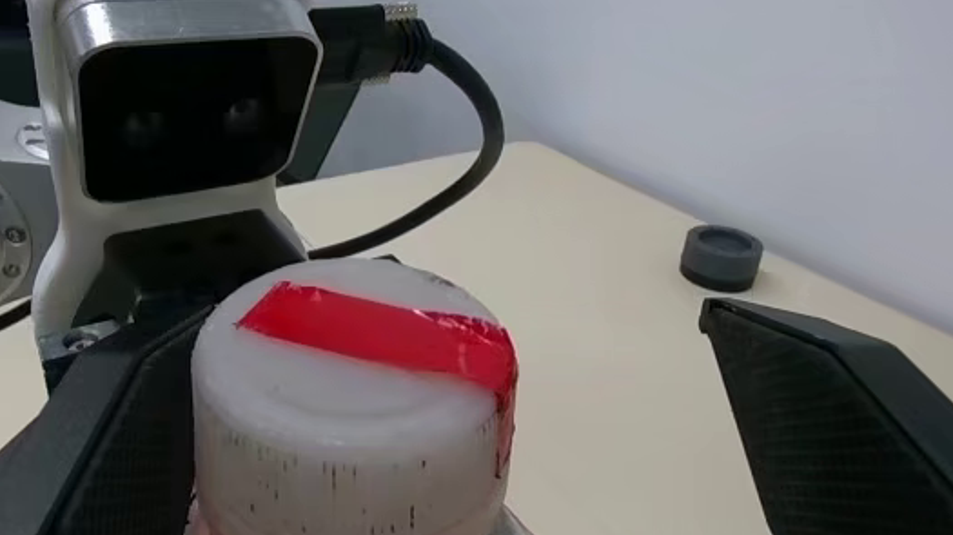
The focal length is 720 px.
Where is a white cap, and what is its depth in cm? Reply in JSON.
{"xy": [349, 476], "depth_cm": 7.4}
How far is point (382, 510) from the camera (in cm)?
7.5
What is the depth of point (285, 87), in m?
0.127
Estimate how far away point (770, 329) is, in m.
0.087
